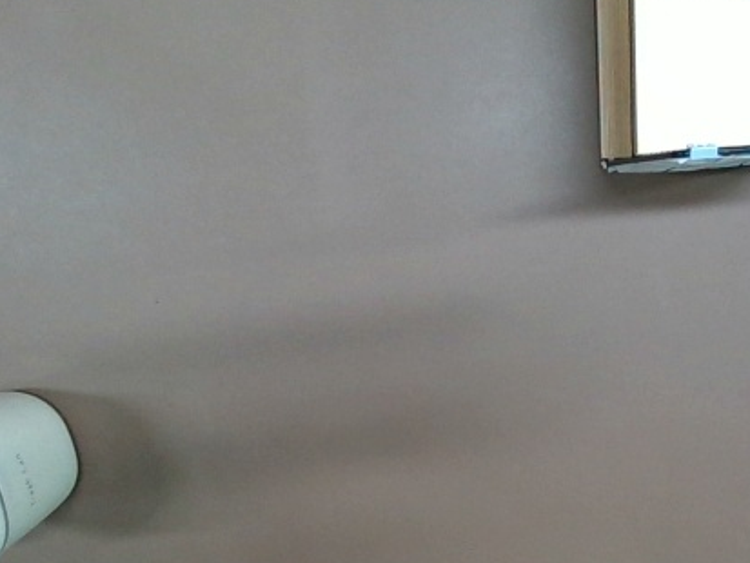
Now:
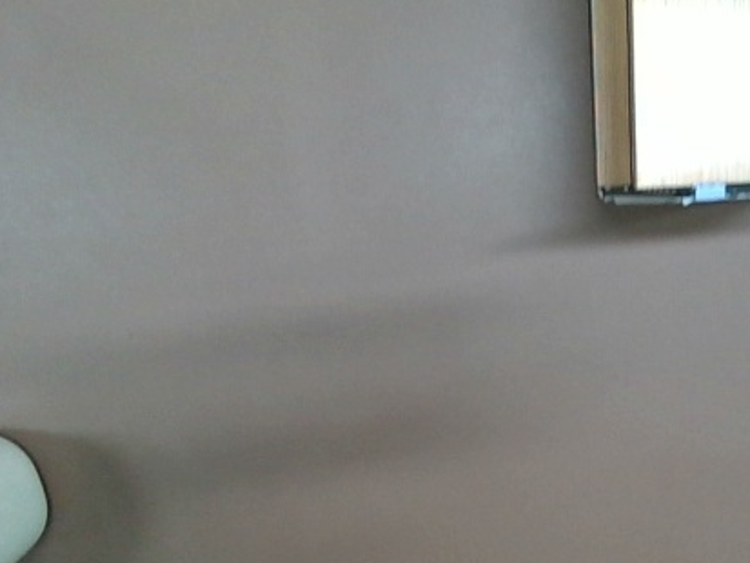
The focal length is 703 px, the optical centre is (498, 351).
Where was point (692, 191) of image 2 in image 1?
[687, 152]
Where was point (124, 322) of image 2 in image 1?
[150, 287]
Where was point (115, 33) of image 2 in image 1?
[143, 11]
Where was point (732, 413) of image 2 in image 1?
[730, 377]
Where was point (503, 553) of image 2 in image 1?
[510, 511]
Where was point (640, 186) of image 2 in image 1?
[639, 152]
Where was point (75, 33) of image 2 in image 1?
[105, 11]
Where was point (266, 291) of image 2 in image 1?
[285, 258]
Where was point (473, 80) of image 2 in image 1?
[483, 56]
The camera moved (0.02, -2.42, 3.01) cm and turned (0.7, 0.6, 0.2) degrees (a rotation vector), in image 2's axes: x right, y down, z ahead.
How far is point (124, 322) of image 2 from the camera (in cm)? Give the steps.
In image 1: (150, 287)
Lens distortion: small
Without the rotation = (150, 287) rotated by (-0.7, -0.6, -0.2) degrees = (141, 297)
Parallax in y = 297 - 322 = -25 px
Pixels from centre = 297 - 351 = -54 px
Depth = (focal length * move down - pixels from centre * move ahead) / parallax = (703 * (-2.42) - (-54) * 3.01) / (-25) = (-1701.26 - (-162.54)) / (-25) = -1538.72 / (-25) = 61.5 cm
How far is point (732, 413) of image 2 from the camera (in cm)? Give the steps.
In image 1: (730, 377)
Lens distortion: small
Without the rotation = (730, 377) rotated by (-0.7, -0.6, -0.2) degrees = (722, 385)
Parallax in y = 385 - 413 = -28 px
Pixels from centre = 385 - 351 = 34 px
Depth = (focal length * move down - pixels from centre * move ahead) / parallax = (703 * (-2.42) - 34 * 3.01) / (-28) = (-1701.26 - 102.34) / (-28) = -1803.6 / (-28) = 64.4 cm
